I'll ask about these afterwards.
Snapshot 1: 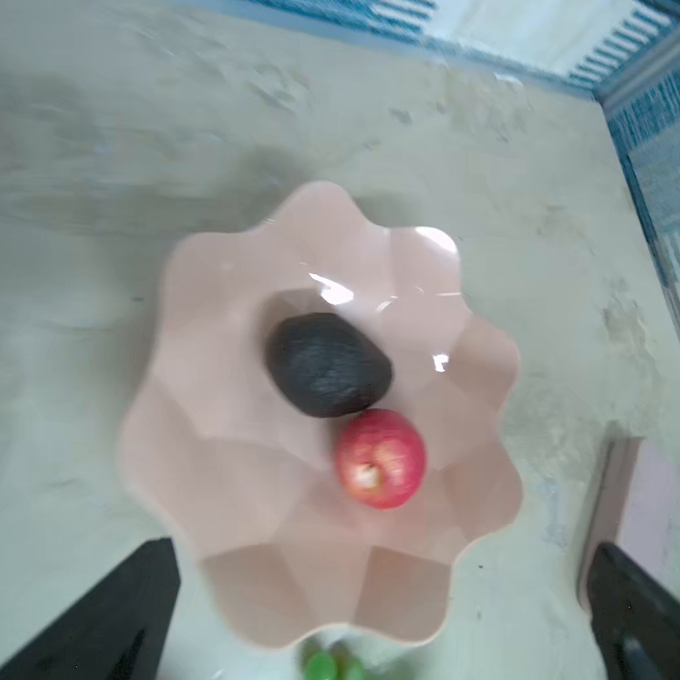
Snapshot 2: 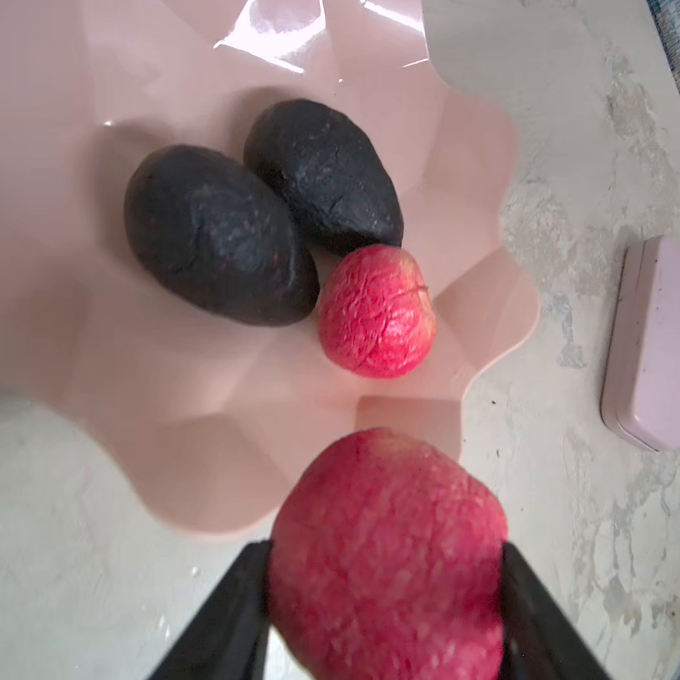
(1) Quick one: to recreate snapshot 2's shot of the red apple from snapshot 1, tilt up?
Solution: no
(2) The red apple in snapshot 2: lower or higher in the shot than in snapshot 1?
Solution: higher
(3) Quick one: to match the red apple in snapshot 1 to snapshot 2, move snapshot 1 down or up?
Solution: up
